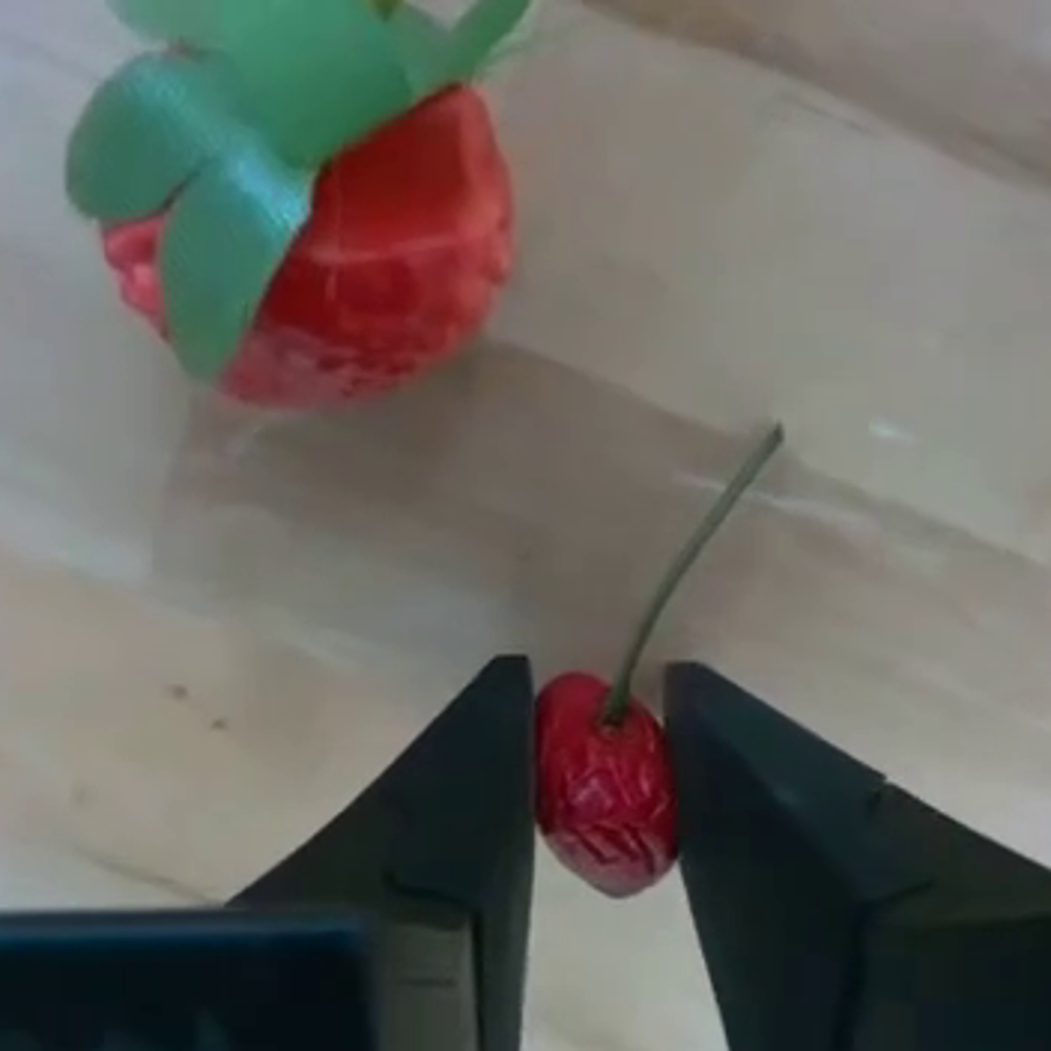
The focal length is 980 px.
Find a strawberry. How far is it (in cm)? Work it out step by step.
Position in the image: (392, 273)
Edge pixels: (328, 401), (475, 94)
Size in the image = √((475 - 328)² + (401 - 94)²) = 340 px
Real size ≈ 2.5 cm
Distance from the camera = focal length × real size / size in the image = 980 × 2.5 / 340 = 7.2 cm
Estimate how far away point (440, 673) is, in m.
0.114
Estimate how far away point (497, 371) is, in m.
0.098
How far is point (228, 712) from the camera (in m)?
0.119
